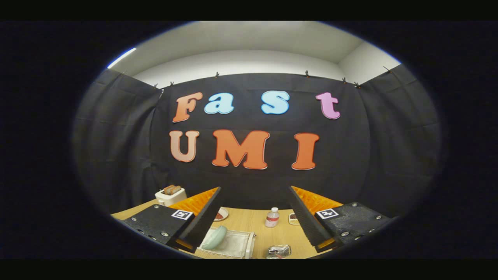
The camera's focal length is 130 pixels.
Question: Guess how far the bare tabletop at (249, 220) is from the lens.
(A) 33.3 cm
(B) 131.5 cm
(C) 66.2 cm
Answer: (C)

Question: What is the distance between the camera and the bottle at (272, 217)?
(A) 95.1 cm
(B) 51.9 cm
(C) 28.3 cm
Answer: (B)

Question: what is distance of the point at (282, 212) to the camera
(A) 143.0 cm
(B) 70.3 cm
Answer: (B)

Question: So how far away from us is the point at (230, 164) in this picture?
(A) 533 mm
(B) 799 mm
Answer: (B)

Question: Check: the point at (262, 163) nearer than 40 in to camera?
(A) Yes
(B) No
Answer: (A)

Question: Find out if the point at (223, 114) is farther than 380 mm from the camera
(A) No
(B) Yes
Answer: (B)

